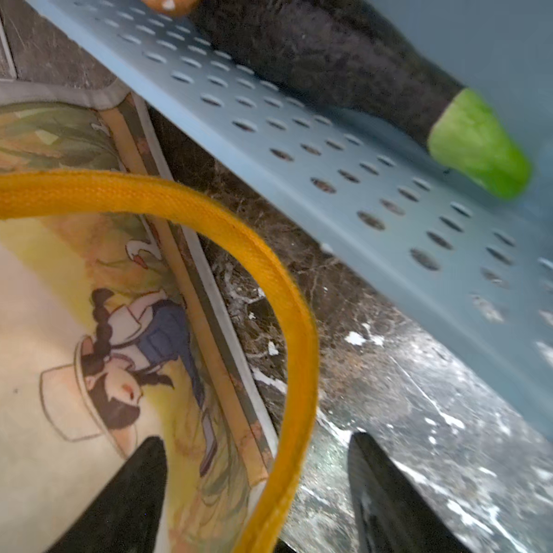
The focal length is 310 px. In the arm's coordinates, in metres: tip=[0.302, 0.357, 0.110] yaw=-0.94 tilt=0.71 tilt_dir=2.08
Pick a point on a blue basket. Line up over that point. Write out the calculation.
Blue basket: at (390, 191)
Where the gripper would land: (371, 321)
Gap right in the image ≈ 0.014 m
Gap up in the image ≈ 0.069 m
Image right, in the arm's axes = (cos(yaw), sin(yaw)) = (cos(-0.94), sin(-0.94)) = (0.590, -0.808)
Image up, in the arm's axes = (-sin(yaw), cos(yaw)) = (0.808, 0.590)
Move = gap right * image right + gap up * image up = 0.014 * (0.590, -0.808) + 0.069 * (0.808, 0.590) = (0.064, 0.029) m
Target = tip + move = (0.302, 0.357) + (0.064, 0.029) = (0.366, 0.386) m
Distance to move = sqrt(0.064^2 + 0.029^2) = 0.070 m
Lined up to begin with (within 0.02 m)? 0.070 >= 0.02, so no
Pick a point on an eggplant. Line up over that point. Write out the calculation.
Eggplant: at (343, 62)
Where the gripper would land: (371, 321)
Gap right in the image ≈ -0.013 m
Gap up in the image ≈ 0.105 m
Image right, in the arm's axes = (cos(yaw), sin(yaw)) = (cos(-0.94), sin(-0.94)) = (0.590, -0.808)
Image up, in the arm's axes = (-sin(yaw), cos(yaw)) = (0.808, 0.590)
Move = gap right * image right + gap up * image up = -0.013 * (0.590, -0.808) + 0.105 * (0.808, 0.590) = (0.077, 0.072) m
Target = tip + move = (0.302, 0.357) + (0.077, 0.072) = (0.379, 0.429) m
Distance to move = sqrt(0.077^2 + 0.072^2) = 0.105 m
Lined up to begin with (within 0.02 m)? 0.105 >= 0.02, so no
